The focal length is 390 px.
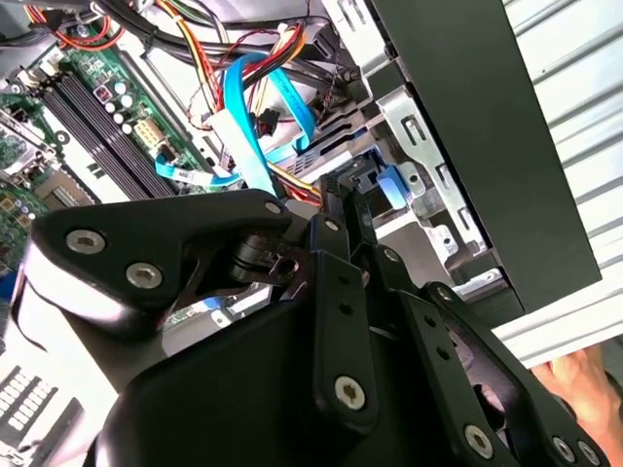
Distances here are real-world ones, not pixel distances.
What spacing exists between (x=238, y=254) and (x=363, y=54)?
0.272ft

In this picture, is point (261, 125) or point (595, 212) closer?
point (261, 125)

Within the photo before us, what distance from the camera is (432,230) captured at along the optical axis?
6.97 inches

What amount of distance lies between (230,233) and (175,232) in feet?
0.057

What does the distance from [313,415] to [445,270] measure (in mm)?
136

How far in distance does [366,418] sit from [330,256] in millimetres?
45

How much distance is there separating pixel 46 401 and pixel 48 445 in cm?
3.8

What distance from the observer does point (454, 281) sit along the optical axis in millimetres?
177

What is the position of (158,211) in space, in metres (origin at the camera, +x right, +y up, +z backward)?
(-0.034, 0.005, -0.086)

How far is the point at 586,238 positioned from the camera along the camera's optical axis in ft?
0.525

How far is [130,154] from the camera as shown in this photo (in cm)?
30.2

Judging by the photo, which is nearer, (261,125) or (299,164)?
(299,164)

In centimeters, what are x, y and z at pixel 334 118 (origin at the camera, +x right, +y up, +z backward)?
(1.6, 7.6, -25.9)

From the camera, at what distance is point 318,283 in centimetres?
8.8

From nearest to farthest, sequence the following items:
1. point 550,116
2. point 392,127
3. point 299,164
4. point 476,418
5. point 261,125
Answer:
point 476,418 → point 392,127 → point 299,164 → point 261,125 → point 550,116

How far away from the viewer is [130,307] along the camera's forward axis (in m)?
0.065

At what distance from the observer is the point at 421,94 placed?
0.445ft

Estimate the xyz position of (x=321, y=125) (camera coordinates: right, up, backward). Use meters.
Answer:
(0.008, 0.073, -0.262)

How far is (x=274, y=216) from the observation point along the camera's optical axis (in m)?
0.110

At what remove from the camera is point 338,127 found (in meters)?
0.234

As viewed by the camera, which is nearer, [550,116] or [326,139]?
[326,139]

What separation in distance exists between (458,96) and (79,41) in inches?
9.92

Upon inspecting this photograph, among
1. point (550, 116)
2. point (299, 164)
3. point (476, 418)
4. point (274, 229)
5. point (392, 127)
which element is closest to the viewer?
point (476, 418)
